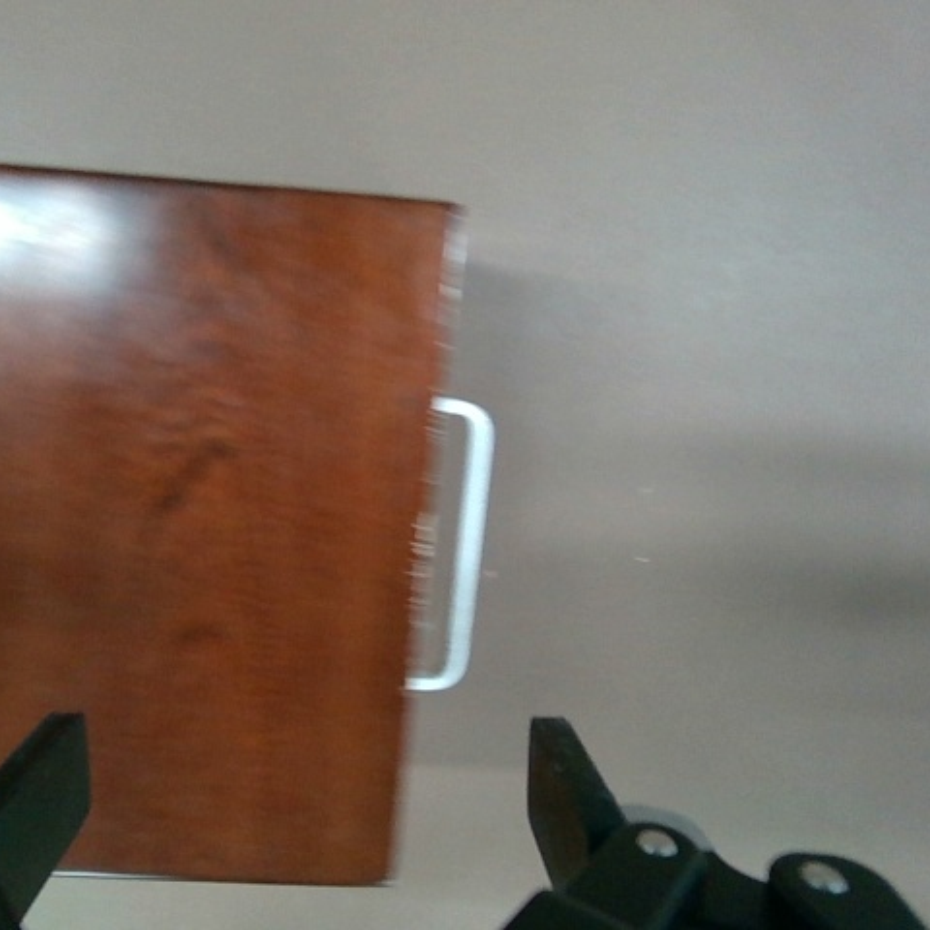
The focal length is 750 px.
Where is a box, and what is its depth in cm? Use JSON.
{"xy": [146, 504], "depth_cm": 34.5}
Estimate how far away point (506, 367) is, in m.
0.55
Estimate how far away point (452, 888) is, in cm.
63.4
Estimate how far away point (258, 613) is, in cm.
35.7
